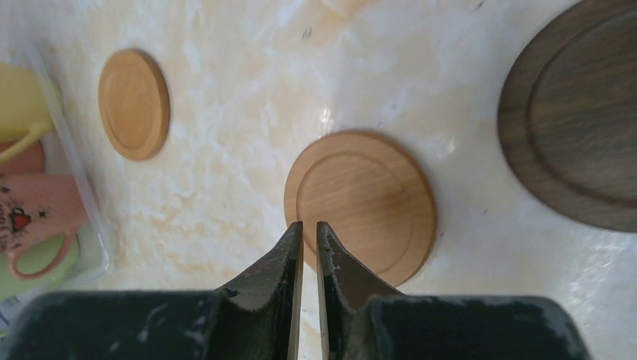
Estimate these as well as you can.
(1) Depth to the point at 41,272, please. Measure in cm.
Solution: around 30.5 cm
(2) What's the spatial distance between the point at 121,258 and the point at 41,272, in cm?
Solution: around 6.5 cm
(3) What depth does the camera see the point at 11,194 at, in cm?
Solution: around 26.8 cm
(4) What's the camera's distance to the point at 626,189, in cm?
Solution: around 12.3 cm
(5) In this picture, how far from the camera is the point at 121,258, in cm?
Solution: around 33.0 cm
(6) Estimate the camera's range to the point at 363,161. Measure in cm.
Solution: around 17.4 cm
